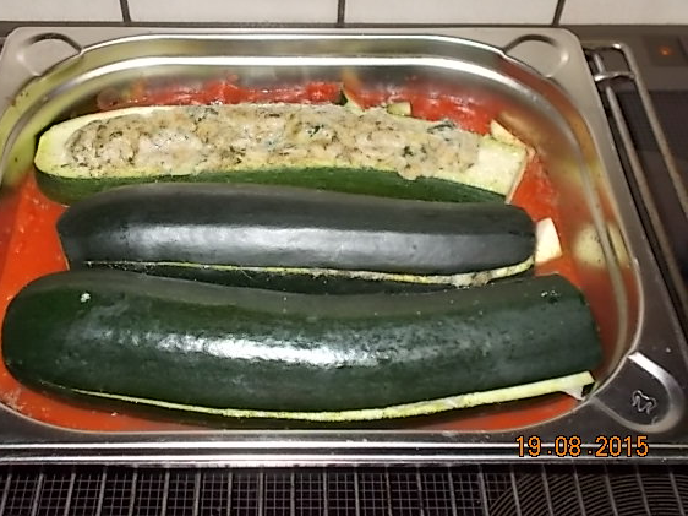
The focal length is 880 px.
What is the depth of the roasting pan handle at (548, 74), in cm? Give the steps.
Opposite edges: (514, 38), (564, 67)
Real size ≈ 3.2 cm
Apparent size = sqrt((564 - 514)^2 + (67 - 38)^2) = 58 px
Depth = focal length * real size / apparent size = 880 * 3.2 / 58 = 48.6 cm
